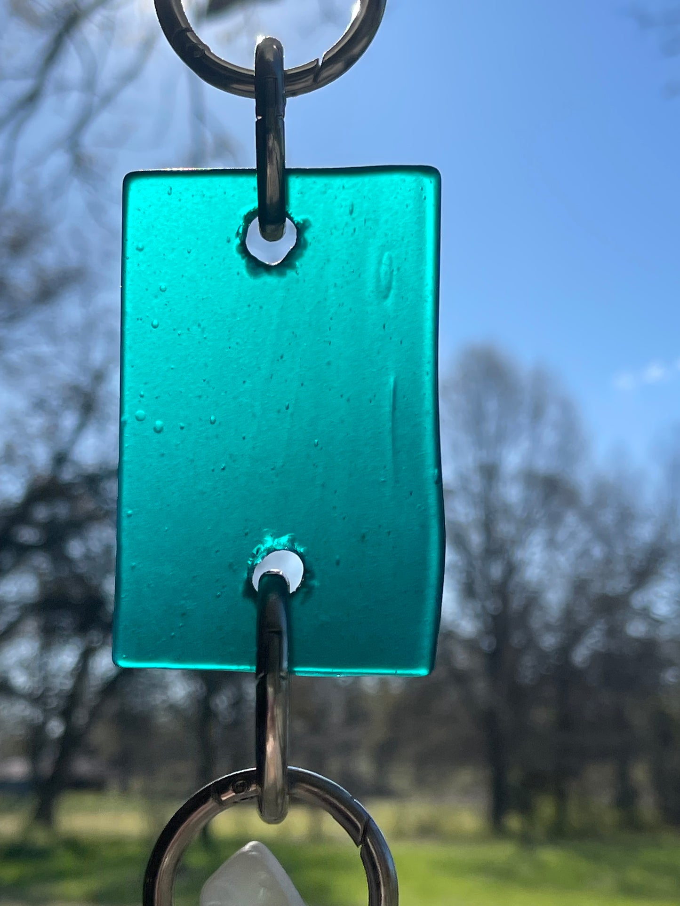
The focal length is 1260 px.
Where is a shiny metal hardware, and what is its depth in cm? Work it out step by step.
Location: (273, 698)
Edges: (271, 823), (273, 571)
Apparent size = √((273 − 271)² + (823 − 571)²) = 252 px
Actual size ≈ 2.5 cm
Depth = focal length × actual size / apparent size = 1260 × 2.5 / 252 = 12.5 cm
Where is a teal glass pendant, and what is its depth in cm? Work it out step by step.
Location: (281, 421)
Edges: (288, 170), (292, 670)
Apparent size = √((292 − 288)² + (670 − 170)²) = 500 px
Actual size ≈ 5.5 cm
Depth = focal length × actual size / apparent size = 1260 × 5.5 / 500 = 13.9 cm
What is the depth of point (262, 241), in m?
0.142
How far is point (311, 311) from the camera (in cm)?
13.8
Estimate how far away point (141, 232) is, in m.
0.140
